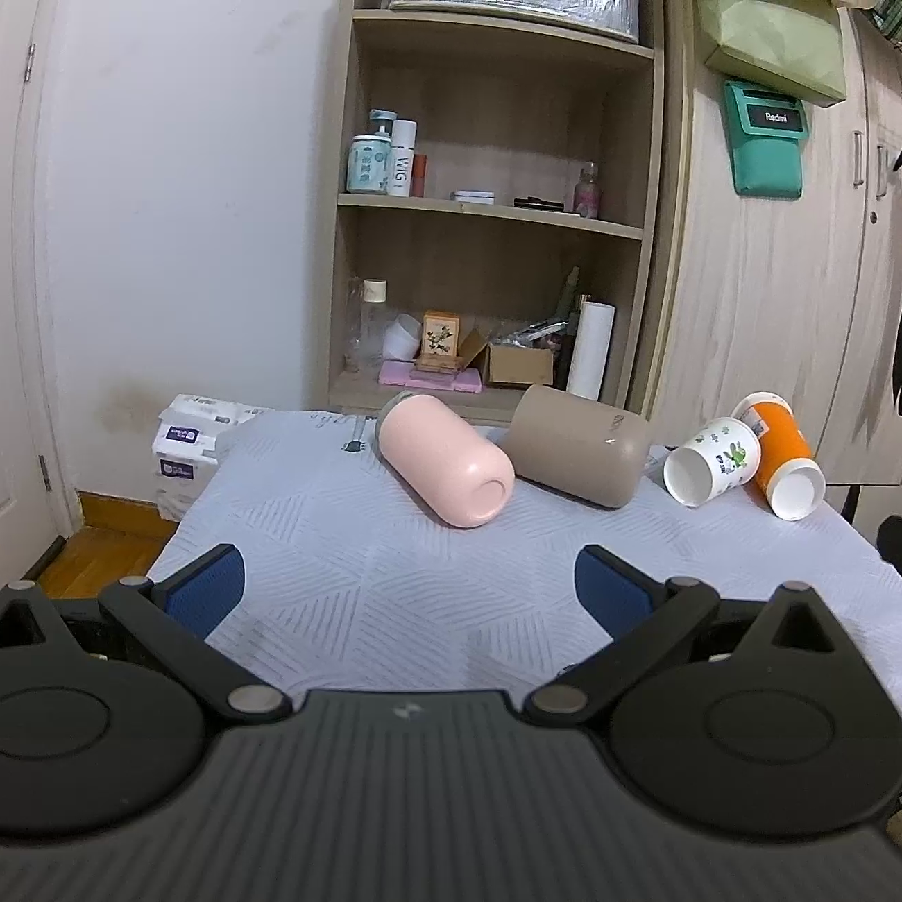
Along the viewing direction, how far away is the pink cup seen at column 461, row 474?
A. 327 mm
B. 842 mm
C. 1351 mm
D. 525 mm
A.
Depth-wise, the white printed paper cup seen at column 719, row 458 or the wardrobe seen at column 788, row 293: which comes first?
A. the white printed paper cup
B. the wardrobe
A.
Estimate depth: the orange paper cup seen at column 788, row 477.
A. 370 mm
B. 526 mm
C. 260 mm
A.
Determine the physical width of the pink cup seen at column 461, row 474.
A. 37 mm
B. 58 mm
B.
